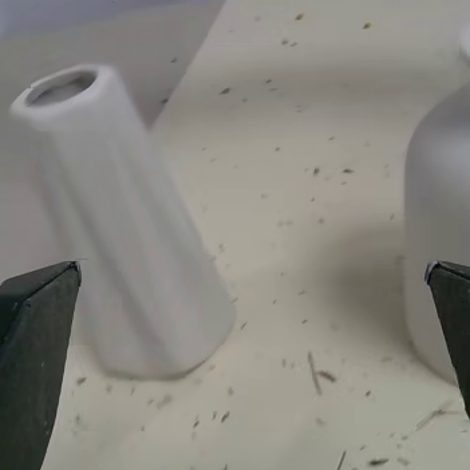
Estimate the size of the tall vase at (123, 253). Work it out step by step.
Actual span ≈ 13.0 cm
Endpoints: (39, 82), (182, 373)
Span in the image = √((182 - 39)² + (373 - 82)²) = 324 px
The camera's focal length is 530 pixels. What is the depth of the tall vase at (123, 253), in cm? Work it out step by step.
Depth = focal length · actual span / span in the image = 530 · 13.0 / 324 = 21.3 cm
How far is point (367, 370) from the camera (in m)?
0.21
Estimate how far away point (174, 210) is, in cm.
20.7
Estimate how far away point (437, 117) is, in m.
0.16
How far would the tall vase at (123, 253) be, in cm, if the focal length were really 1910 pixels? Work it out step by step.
Depth = focal length · actual span / span in the image = 1910 · 13.0 / 324 = 76.6 cm
